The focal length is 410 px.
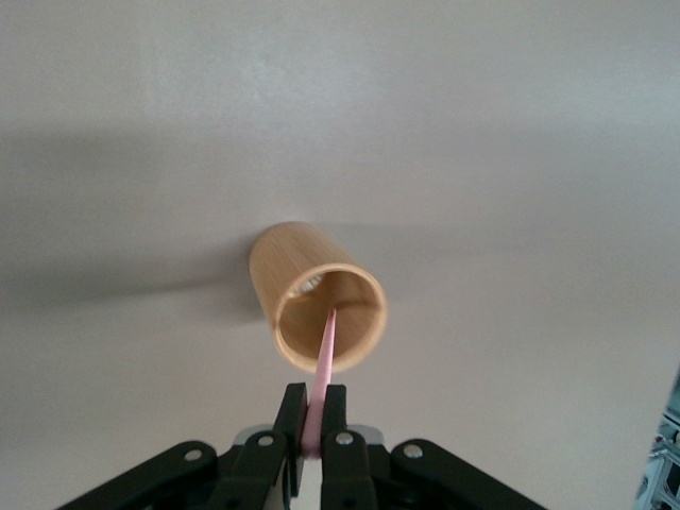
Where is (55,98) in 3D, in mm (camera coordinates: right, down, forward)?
(-203, -112, 288)

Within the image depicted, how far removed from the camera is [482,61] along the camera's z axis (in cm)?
38.2

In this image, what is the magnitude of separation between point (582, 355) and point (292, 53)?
1.764ft

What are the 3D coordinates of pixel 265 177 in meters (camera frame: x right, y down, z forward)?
(-0.066, -0.067, 0.352)

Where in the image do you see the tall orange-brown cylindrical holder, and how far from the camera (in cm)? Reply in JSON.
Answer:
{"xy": [316, 293], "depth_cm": 37.5}

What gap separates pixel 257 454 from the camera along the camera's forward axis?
0.110 m

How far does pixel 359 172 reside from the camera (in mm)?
378

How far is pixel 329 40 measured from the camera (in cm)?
33.3

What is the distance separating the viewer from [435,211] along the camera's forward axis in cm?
41.7

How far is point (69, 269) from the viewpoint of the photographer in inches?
12.82

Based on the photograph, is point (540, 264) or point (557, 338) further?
point (557, 338)

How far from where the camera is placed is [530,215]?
459 mm

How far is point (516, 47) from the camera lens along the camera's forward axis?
1.274ft

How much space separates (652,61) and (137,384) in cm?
62.6

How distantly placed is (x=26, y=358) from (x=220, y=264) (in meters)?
0.174

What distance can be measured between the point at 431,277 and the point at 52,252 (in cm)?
34.7

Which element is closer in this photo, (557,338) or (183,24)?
(183,24)
